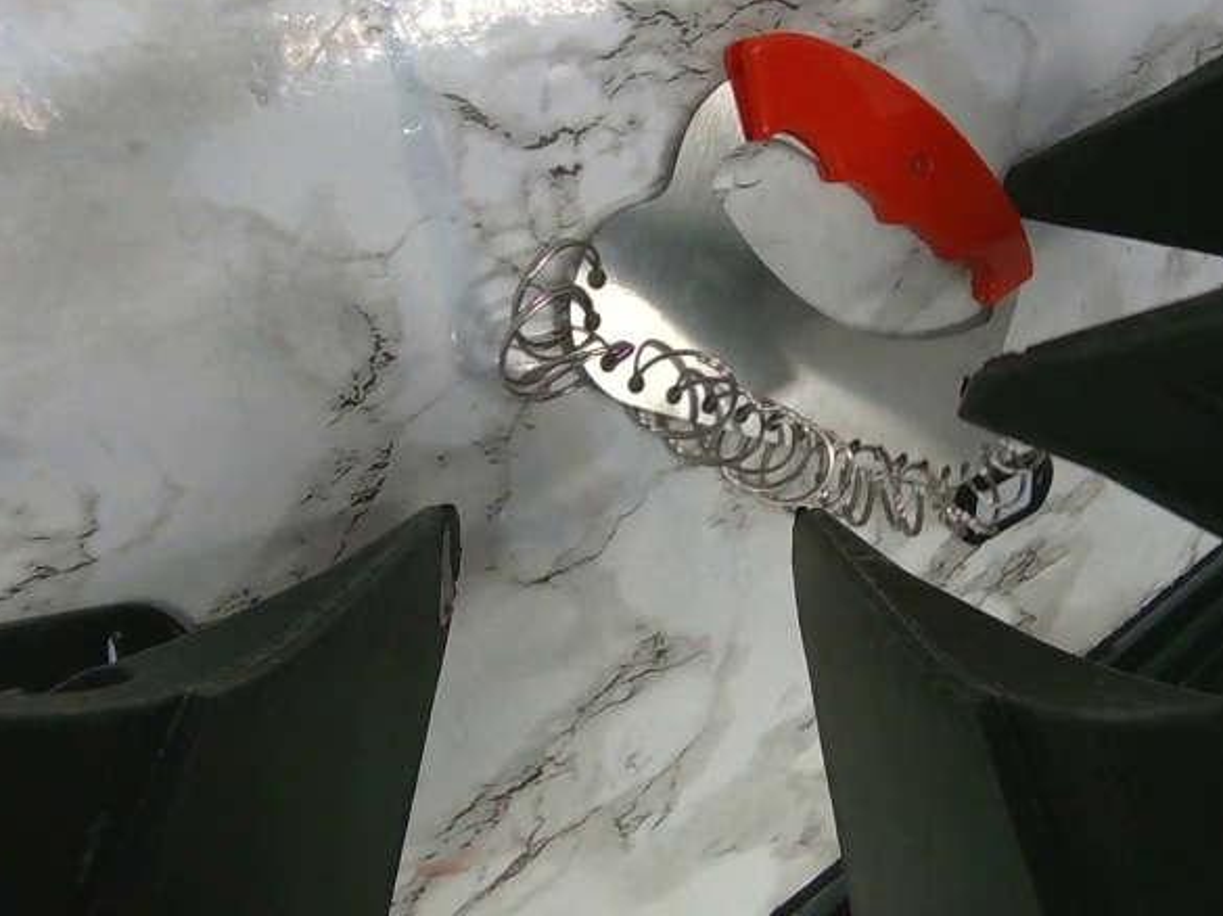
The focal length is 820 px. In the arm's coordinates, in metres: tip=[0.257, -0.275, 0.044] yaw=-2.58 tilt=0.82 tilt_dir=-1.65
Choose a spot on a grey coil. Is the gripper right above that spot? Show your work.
Grey coil: at (770, 450)
Spot straight below the gripper: (550, 483)
Error right in the image ≈ 0.060 m
Error up in the image ≈ -0.002 m
Image right, in the arm's axes = (cos(yaw), sin(yaw)) = (cos(-2.58), sin(-2.58)) = (-0.846, -0.533)
Image up, in the arm's axes = (-sin(yaw), cos(yaw)) = (0.533, -0.846)
Move = error right × image right + error up × image up = 0.060 × (-0.846, -0.533) + (-0.002) × (0.533, -0.846) = (-0.052, -0.030) m
Target = tip + move = (0.257, -0.275) + (-0.052, -0.030) = (0.205, -0.305) m
Length of the move = √((-0.052)² + (-0.030)²) = 0.060 m
Lined up (within 0.02 m)? 0.060 ≥ 0.02, so no
